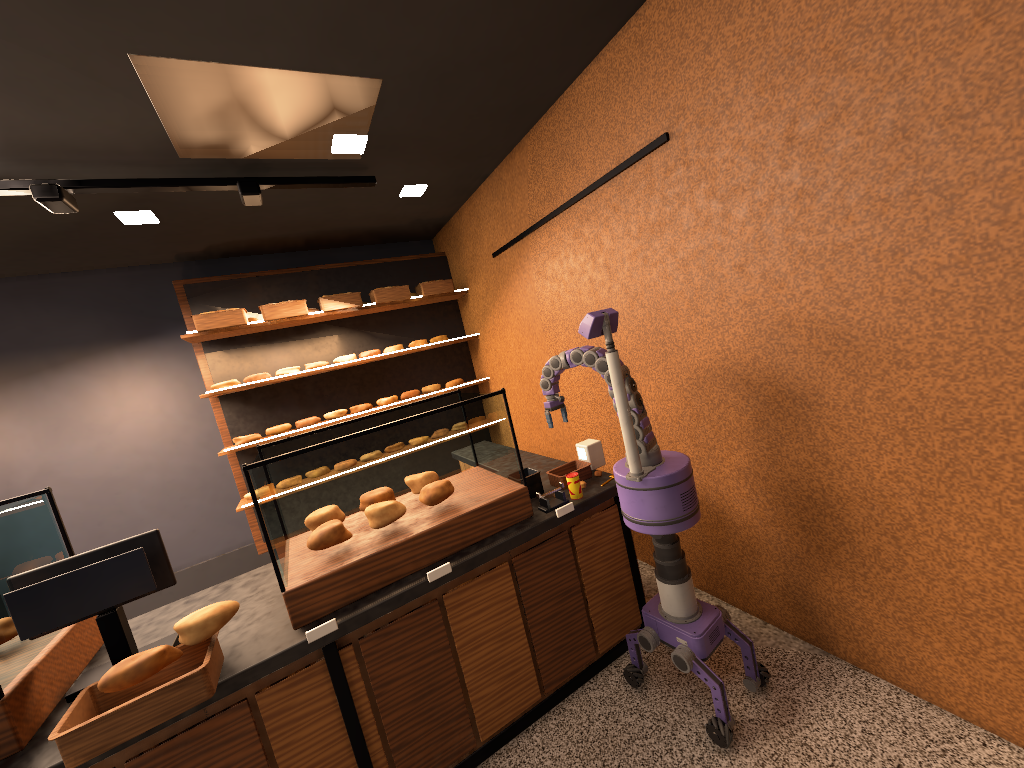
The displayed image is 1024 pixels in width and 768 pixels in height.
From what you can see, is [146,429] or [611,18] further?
[146,429]

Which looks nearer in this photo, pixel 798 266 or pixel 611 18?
pixel 798 266

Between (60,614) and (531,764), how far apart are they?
1892 mm

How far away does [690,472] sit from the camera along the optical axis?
173.5 cm

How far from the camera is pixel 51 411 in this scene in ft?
11.054

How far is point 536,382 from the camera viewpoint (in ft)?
12.052

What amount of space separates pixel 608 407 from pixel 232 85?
2.714m

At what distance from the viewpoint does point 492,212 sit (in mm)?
3588

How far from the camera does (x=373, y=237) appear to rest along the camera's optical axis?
172.12 inches

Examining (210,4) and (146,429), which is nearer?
(210,4)

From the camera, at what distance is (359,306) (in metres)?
3.864

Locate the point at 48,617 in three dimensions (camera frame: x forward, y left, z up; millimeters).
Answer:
(1366, 1571, -791)

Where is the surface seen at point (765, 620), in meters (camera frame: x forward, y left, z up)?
(2.219, -1.395, -1.301)

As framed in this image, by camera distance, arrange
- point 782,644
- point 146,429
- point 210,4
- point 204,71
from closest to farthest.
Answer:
point 210,4 < point 204,71 < point 782,644 < point 146,429

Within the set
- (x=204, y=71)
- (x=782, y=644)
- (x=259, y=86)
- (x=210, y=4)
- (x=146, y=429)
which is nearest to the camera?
(x=210, y=4)

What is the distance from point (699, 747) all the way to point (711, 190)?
2.430m

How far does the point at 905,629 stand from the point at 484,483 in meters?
1.901

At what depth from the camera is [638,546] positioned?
3006 millimetres

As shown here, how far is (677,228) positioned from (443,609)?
7.045 feet

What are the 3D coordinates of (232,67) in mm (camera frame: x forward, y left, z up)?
(1747, 1211, 1371)

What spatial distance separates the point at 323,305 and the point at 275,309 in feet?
1.267

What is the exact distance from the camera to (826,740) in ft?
5.243

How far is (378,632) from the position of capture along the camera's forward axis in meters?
1.608
